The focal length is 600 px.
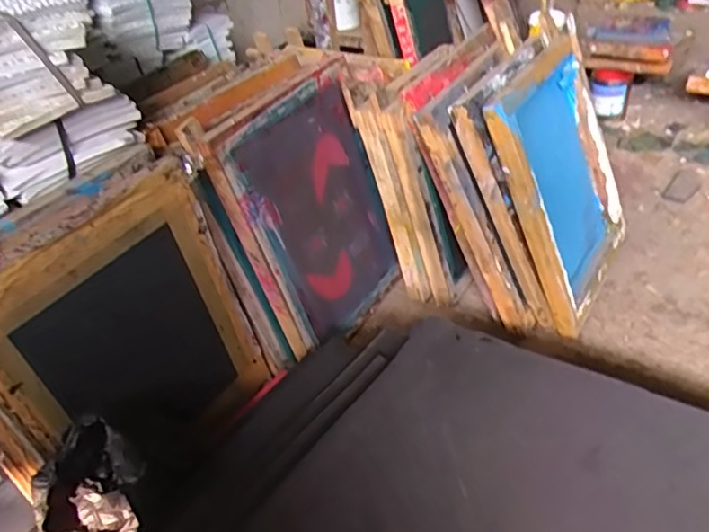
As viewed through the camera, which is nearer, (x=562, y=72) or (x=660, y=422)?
(x=660, y=422)

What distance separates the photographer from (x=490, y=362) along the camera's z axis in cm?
85.2

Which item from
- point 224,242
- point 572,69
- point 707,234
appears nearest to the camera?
point 224,242

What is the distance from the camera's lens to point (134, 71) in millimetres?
1029

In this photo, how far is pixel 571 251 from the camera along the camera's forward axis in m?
1.159

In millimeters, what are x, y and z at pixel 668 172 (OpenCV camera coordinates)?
(749, -222, 1421)

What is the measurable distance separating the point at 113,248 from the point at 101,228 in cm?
3.3

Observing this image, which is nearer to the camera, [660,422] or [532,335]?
[660,422]

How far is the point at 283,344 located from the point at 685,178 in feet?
3.360

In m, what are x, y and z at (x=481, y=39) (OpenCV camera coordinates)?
(0.237, -0.422, 1.111)

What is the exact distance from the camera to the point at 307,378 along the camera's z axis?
3.013 ft

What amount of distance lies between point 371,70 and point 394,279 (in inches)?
15.90

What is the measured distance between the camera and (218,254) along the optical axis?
2.931 feet

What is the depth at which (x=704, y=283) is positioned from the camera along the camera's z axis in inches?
44.75

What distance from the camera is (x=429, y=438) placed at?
0.760 metres

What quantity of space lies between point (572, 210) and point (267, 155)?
2.046 feet

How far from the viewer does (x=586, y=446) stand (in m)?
0.745

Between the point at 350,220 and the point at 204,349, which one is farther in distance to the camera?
the point at 350,220

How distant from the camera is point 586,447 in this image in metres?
0.744

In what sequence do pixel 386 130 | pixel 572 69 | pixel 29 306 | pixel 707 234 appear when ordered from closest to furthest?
pixel 29 306 → pixel 386 130 → pixel 572 69 → pixel 707 234

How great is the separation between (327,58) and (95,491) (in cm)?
75.5

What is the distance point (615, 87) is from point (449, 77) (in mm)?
814

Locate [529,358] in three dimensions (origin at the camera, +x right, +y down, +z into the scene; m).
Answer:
(0.253, 0.133, 0.861)
